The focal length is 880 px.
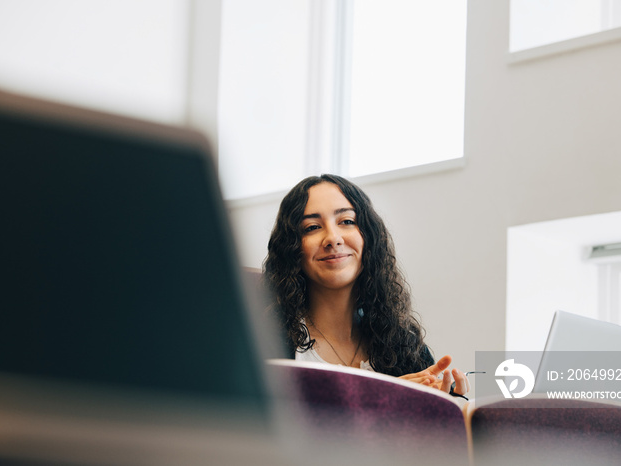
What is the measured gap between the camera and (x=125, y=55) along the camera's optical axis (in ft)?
16.9

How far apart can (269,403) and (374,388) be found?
75 cm

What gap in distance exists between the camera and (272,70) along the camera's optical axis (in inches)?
198

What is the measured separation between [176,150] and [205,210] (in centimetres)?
3

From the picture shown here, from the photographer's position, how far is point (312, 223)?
9.05 feet

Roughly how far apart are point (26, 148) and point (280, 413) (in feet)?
0.50

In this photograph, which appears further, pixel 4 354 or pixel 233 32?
pixel 233 32

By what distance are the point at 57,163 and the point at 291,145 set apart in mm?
4602

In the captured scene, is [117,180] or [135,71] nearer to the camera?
[117,180]

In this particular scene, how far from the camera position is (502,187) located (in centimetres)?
378

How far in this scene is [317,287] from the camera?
2.73 metres

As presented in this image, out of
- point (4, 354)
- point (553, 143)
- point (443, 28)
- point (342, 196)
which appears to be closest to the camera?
point (4, 354)

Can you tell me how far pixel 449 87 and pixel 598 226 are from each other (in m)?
1.20

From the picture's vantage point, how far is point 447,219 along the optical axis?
3.97 metres

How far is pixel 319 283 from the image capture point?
106 inches

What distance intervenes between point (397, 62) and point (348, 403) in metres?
3.89

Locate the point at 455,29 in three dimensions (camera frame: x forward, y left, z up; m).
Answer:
(4.50, -0.74, 1.04)

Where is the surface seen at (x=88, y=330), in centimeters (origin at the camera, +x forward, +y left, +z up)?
(36, 9, -4)

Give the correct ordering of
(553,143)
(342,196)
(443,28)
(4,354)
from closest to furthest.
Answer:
1. (4,354)
2. (342,196)
3. (553,143)
4. (443,28)

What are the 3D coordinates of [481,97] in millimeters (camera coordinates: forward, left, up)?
(3918, -765, 606)

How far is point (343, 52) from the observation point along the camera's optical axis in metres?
5.03

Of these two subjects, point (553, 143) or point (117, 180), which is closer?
point (117, 180)

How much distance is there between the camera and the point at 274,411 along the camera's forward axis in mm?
373
